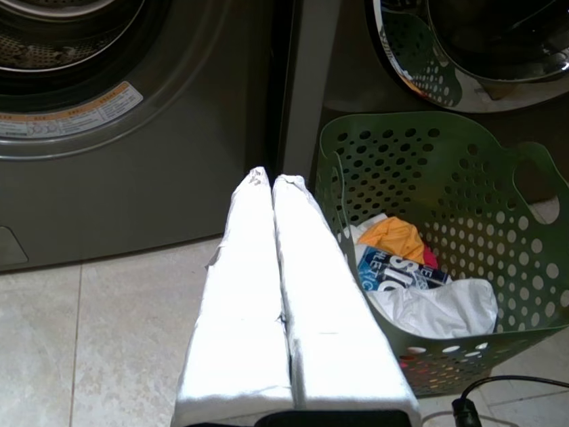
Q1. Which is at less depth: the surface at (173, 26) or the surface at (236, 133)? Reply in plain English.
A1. Looks like the surface at (173, 26).

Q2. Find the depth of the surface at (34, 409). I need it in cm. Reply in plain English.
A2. 66 centimetres.

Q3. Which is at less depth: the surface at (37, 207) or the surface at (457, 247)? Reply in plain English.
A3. I'd say the surface at (37, 207).

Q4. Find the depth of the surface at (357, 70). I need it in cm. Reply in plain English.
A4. It's 67 centimetres away.

